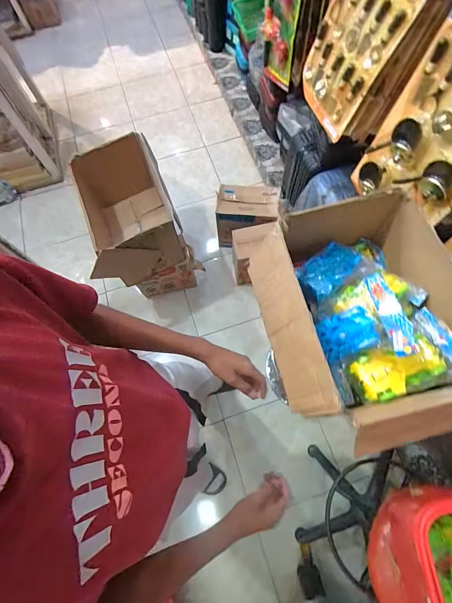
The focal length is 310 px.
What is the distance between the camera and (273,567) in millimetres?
1135

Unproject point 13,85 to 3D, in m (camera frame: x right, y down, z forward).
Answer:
(-1.164, -1.182, 1.669)

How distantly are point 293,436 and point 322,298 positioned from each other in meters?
0.857

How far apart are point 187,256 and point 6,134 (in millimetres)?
1172

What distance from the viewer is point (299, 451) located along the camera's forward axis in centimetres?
129.1

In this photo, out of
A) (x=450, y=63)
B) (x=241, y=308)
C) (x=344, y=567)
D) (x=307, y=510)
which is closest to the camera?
(x=450, y=63)

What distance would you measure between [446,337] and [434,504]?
12.08 inches

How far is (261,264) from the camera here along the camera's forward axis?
2.266ft

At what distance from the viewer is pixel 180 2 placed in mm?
2074

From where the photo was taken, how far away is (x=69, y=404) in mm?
239

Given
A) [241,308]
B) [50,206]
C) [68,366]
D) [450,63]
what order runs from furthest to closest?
[50,206] > [241,308] > [450,63] > [68,366]

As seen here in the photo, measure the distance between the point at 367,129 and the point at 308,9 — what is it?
518 mm

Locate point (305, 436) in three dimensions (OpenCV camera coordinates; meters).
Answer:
(0.339, 0.571, 1.293)

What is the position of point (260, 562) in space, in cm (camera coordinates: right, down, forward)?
(13.1, 99.3, 116.5)

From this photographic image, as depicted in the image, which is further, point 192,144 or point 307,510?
point 192,144

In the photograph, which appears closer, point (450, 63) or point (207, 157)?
point (450, 63)

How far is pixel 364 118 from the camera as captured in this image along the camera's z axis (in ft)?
2.814

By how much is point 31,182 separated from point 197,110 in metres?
1.129

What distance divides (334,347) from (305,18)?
114.7 cm

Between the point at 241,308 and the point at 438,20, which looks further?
the point at 241,308

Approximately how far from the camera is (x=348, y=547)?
1.182 m

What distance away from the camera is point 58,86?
2.065 meters

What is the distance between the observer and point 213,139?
1898mm
